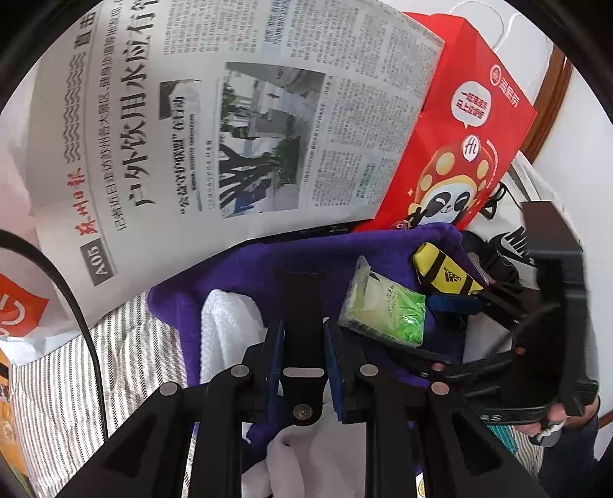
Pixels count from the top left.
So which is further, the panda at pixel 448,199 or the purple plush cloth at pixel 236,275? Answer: The panda.
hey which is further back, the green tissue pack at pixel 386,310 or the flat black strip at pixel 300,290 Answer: The green tissue pack.
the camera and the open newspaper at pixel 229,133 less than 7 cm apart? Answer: No.
